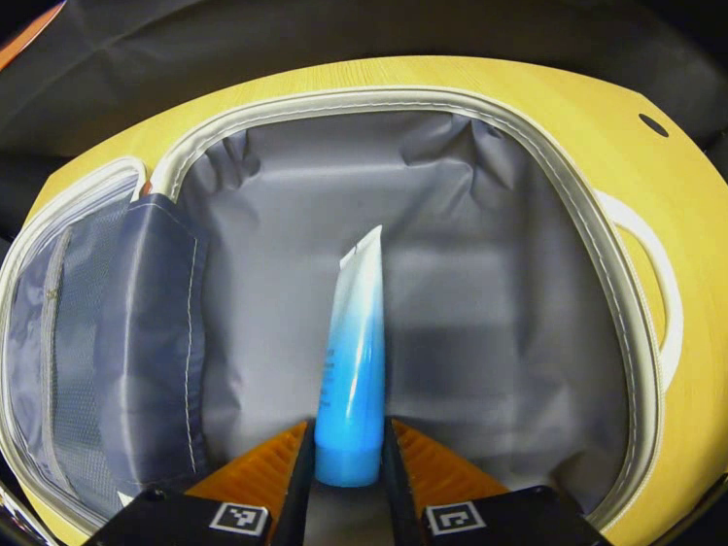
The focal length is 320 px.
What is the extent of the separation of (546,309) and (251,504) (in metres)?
0.164

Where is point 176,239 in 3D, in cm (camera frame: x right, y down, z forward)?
(-9.0, -2.0, 13.1)

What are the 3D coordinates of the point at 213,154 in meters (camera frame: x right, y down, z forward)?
(-0.091, -0.085, 0.164)

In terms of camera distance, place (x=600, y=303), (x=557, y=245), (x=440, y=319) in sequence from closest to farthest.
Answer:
(x=600, y=303)
(x=557, y=245)
(x=440, y=319)

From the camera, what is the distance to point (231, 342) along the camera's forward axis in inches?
5.95

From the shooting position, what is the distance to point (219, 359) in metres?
0.143

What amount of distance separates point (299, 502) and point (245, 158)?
211 mm

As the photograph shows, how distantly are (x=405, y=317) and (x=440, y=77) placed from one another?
0.331 meters

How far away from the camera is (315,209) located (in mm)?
195

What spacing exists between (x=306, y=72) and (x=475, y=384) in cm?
41.8

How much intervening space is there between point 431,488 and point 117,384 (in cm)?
12.3

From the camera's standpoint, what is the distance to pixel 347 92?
0.512ft

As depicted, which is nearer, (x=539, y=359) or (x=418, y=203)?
(x=539, y=359)

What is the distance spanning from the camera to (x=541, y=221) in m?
0.148

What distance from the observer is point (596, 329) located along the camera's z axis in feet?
0.380

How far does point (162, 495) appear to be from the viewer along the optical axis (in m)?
0.052

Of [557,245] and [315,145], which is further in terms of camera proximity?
[315,145]

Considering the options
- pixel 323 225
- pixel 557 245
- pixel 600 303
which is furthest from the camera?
pixel 323 225

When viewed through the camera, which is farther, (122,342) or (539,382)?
(539,382)

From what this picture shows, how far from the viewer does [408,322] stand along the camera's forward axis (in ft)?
0.538

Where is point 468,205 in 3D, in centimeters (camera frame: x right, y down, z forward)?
(6.8, -5.1, 19.3)

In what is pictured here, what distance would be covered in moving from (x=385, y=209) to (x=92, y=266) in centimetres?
20.0

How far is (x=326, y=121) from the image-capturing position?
0.565ft
